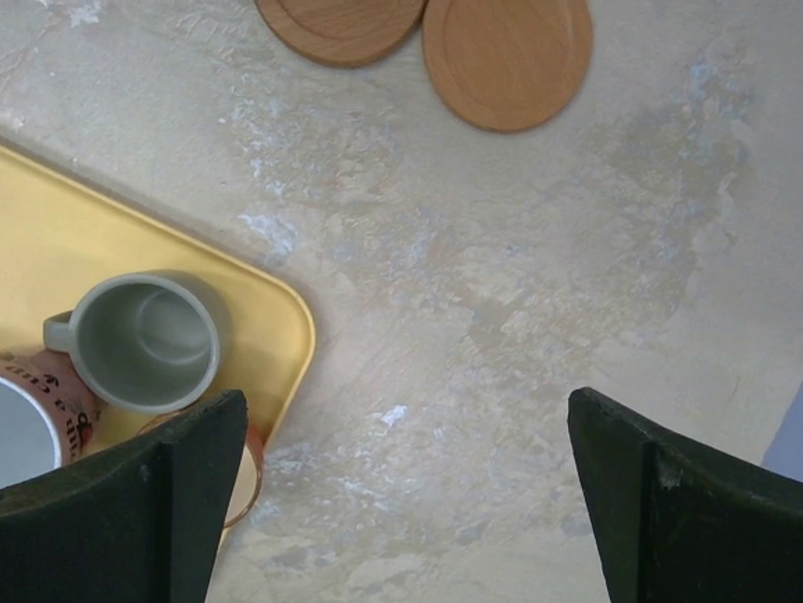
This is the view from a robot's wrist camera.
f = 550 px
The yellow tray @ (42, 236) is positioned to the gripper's left.
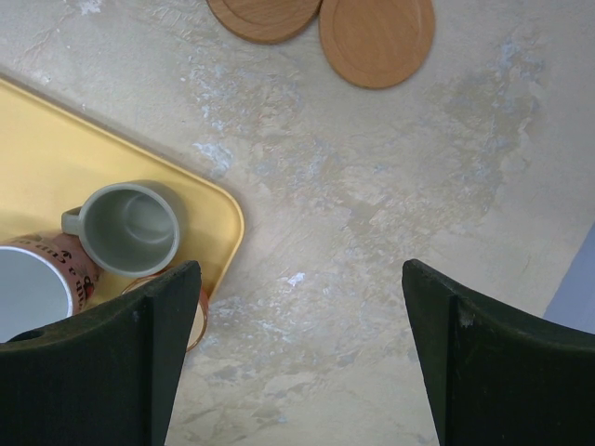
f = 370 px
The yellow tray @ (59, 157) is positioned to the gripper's left.
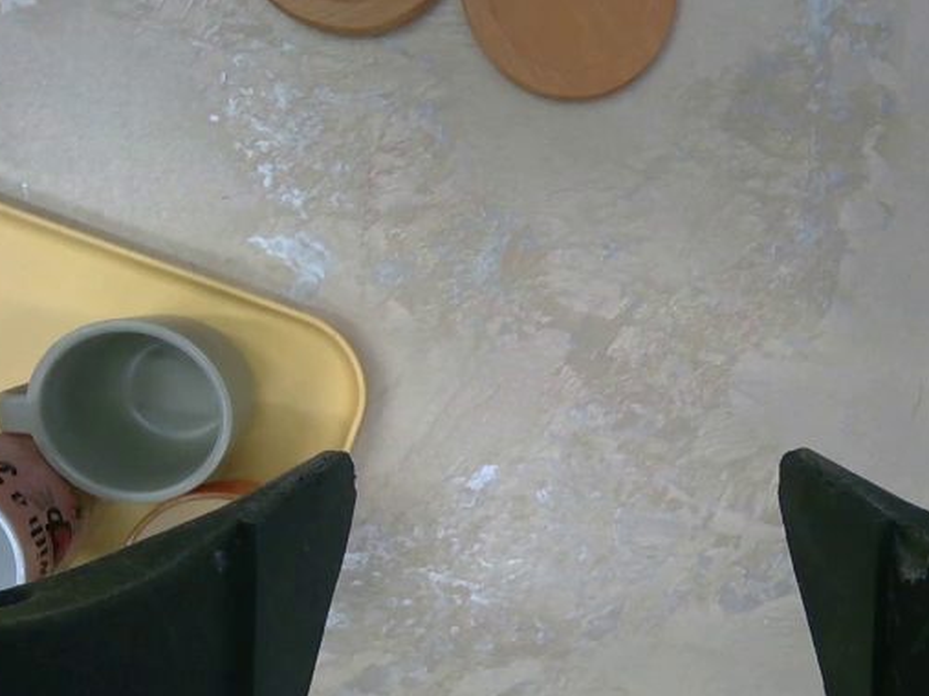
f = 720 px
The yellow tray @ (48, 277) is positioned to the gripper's left.
